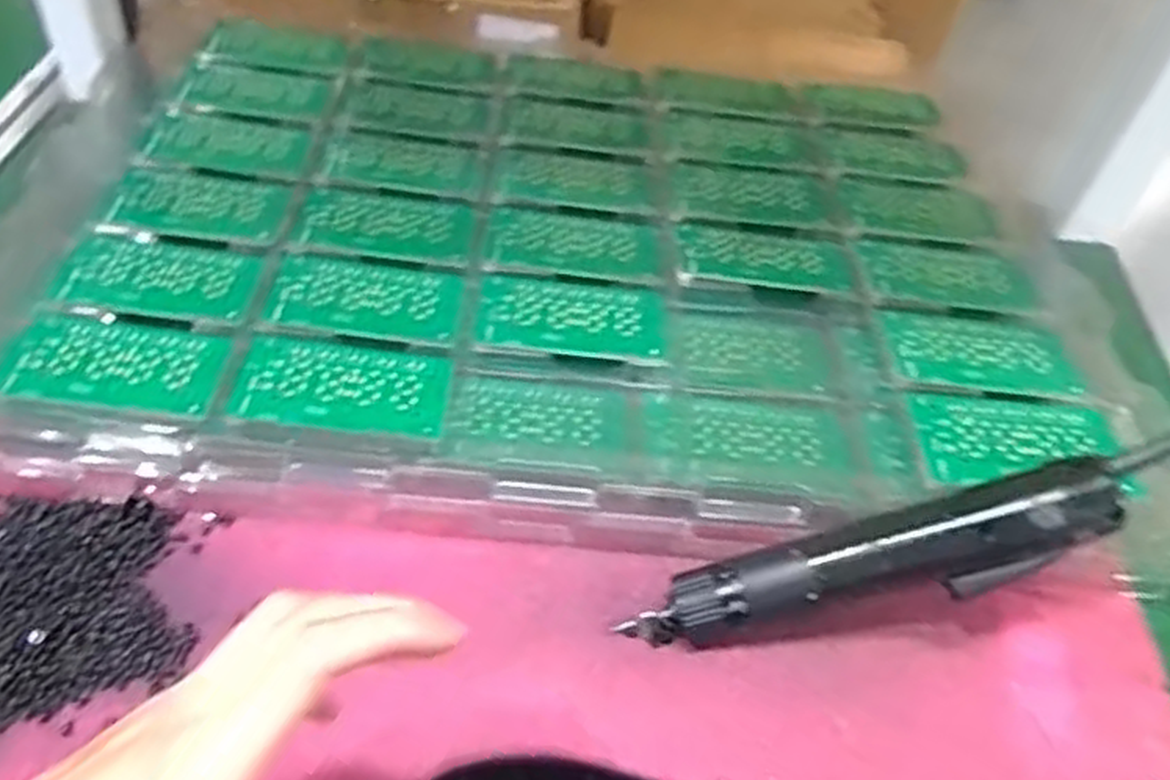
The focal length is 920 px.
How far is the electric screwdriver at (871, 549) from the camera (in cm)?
41.9
